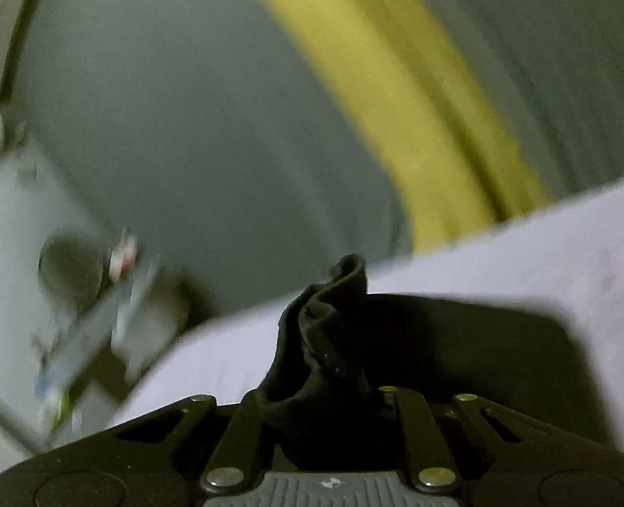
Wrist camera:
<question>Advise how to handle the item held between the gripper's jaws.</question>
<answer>Grip the bunched fabric firmly and lift slowly.</answer>
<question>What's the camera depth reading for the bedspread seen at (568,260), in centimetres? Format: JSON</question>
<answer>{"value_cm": 30.0}</answer>
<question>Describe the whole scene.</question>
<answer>A gripper at the bottom of the view pinches a bunched piece of black fabric over a pale surface. Behind it hangs grey material with a broad yellow stripe, and blurry clutter sits on the left. The view is tilted and the background is out of focus.</answer>
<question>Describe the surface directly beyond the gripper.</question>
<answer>It is a broad, pale, whitish-lavender surface that looks like a covered bed or table.</answer>
